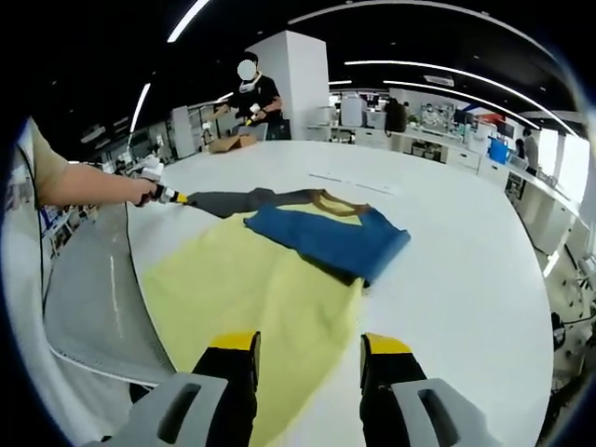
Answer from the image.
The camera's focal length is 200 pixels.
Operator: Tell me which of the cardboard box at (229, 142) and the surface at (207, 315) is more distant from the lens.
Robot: cardboard box at (229, 142)
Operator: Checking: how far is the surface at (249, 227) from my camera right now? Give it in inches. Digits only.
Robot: 15
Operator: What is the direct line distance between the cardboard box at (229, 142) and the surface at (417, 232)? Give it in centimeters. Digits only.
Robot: 140
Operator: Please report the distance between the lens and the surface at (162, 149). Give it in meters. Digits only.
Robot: 4.13
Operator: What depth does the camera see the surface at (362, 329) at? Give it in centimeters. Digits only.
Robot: 20
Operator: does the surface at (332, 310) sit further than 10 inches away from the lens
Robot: No
